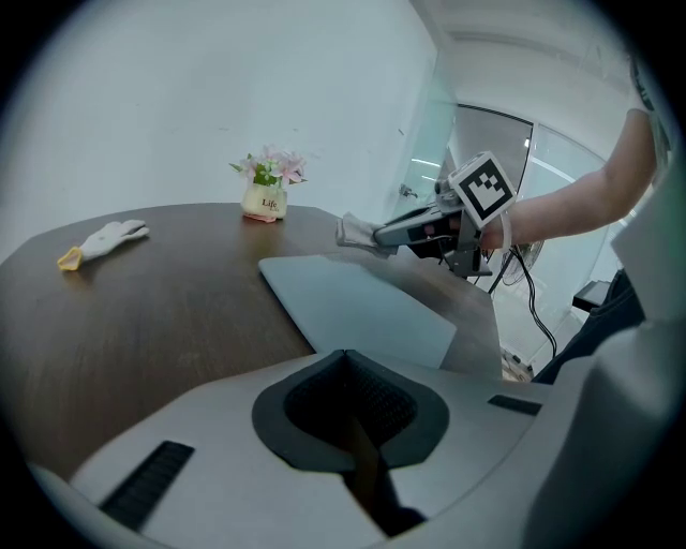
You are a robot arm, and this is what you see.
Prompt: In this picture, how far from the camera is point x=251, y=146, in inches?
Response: That's 17.5 in.

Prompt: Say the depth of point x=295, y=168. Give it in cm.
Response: Around 33.5 cm.

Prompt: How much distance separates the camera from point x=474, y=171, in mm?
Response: Somewhere near 133 mm.

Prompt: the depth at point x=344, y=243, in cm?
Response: Somewhere near 23.9 cm.

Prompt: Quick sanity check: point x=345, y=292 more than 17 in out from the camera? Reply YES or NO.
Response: NO

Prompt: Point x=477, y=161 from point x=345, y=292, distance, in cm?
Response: It's about 21.7 cm.

